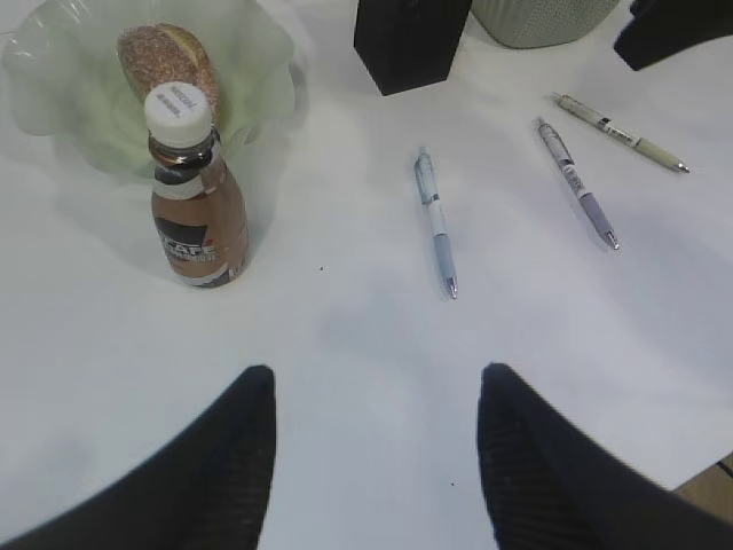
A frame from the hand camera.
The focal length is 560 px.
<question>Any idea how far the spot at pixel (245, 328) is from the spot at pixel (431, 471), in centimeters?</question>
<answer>16.1</answer>
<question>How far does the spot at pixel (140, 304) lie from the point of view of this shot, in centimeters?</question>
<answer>40.2</answer>
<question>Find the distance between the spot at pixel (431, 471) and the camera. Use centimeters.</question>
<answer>37.4</answer>
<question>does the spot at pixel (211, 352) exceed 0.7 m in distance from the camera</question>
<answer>no</answer>
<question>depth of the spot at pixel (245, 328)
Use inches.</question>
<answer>15.9</answer>
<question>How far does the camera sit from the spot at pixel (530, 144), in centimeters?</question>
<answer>53.0</answer>
